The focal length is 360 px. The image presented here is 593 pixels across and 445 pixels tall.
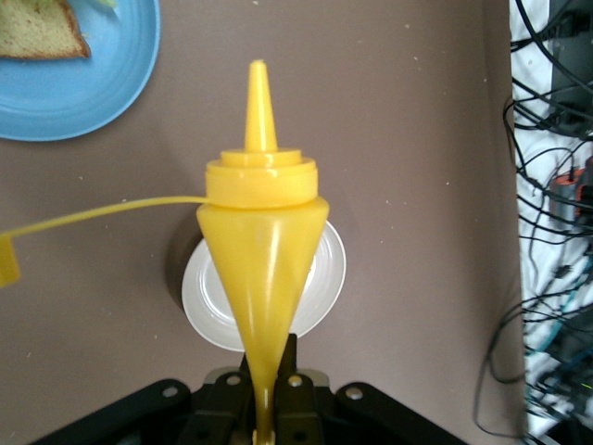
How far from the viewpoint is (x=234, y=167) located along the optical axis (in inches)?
4.44

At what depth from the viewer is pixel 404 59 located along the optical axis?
15.70 inches

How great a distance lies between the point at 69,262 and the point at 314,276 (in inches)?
10.66

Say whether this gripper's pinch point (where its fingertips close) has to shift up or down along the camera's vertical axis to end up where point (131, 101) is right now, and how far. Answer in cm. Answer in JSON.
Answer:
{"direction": "up", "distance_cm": 15.9}

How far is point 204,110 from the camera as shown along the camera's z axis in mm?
337

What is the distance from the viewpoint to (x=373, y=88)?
39.8 centimetres

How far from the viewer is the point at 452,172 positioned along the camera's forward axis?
49.8cm

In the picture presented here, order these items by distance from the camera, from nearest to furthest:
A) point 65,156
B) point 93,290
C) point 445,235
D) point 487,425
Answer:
point 65,156, point 93,290, point 445,235, point 487,425

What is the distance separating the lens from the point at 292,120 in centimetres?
37.6

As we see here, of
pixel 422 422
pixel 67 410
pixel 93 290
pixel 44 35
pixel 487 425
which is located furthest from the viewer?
pixel 487 425

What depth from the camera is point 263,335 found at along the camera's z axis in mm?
119

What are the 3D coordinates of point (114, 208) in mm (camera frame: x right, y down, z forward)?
(-173, -15, 334)

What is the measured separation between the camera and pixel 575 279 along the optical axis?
0.769 m

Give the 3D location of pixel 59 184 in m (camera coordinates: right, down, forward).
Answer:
(-0.211, -0.035, 0.313)

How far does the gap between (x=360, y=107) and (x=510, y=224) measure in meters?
0.372

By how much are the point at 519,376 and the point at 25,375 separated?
0.977 meters

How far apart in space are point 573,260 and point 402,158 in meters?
0.536

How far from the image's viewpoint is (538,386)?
0.919 metres

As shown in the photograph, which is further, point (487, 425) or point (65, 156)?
point (487, 425)

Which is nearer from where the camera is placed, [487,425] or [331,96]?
[331,96]

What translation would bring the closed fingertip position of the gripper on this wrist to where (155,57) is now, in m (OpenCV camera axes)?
(-0.103, -0.192, 0.120)

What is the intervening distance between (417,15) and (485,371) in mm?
729

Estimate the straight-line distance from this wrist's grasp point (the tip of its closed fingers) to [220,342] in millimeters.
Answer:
286

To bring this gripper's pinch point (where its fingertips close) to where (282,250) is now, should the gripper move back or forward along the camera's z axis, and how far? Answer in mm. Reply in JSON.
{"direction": "back", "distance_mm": 50}

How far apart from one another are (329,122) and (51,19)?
0.834 feet

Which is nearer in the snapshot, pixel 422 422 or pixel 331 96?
pixel 422 422

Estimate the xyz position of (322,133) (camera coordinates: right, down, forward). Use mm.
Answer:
(27, -100, 395)
